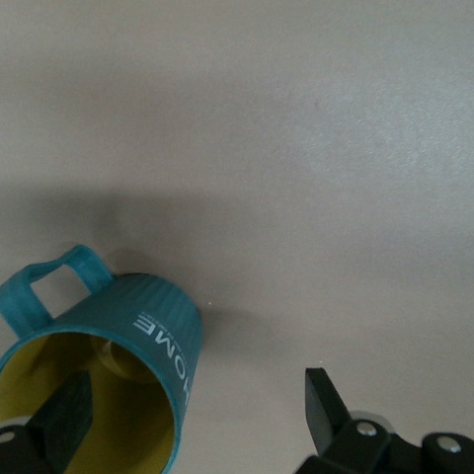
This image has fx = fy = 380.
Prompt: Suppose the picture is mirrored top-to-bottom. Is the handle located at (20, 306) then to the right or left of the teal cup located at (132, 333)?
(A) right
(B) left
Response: (B)

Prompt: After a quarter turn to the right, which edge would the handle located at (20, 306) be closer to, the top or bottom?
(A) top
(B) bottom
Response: (A)

